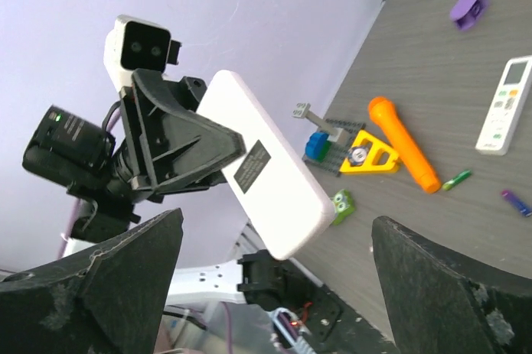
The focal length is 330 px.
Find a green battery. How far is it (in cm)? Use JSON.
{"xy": [465, 173], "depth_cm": 48.0}
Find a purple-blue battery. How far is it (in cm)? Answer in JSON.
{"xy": [522, 206], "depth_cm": 40.7}
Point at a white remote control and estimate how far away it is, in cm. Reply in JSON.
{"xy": [500, 125], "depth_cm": 45.5}
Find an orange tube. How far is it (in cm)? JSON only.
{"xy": [382, 112], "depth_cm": 61.0}
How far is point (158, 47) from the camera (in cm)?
29.3
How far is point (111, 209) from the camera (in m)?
0.35
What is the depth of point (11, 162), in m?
0.61
